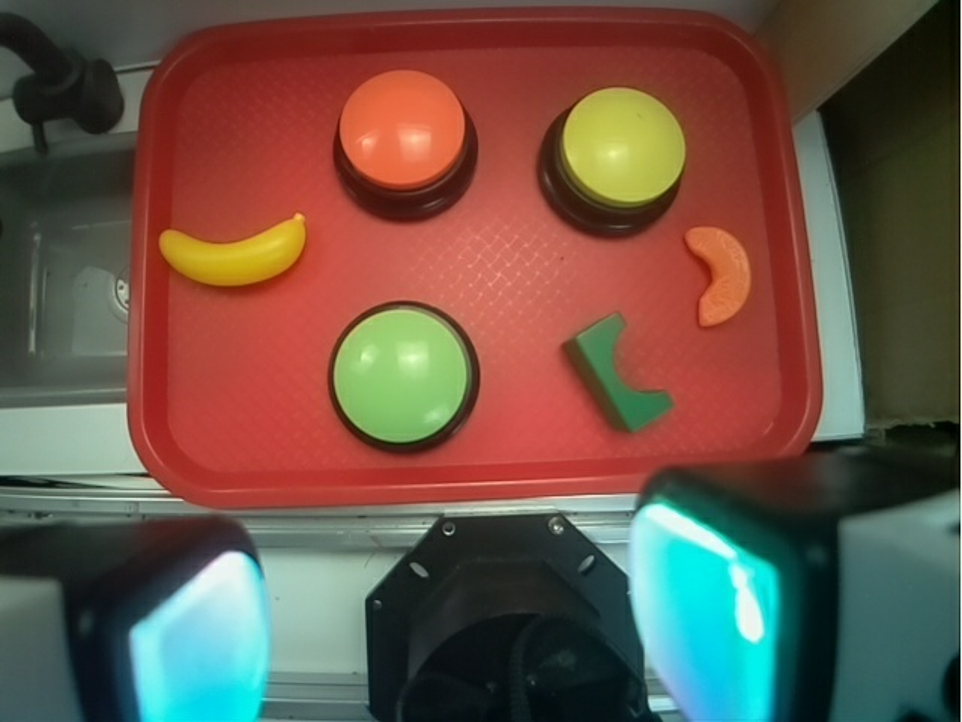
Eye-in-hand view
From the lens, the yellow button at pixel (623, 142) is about 0.247m away.
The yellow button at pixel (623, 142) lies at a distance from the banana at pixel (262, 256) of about 0.195m.
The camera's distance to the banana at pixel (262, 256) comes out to 0.259m.
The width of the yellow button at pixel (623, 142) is 0.063m.
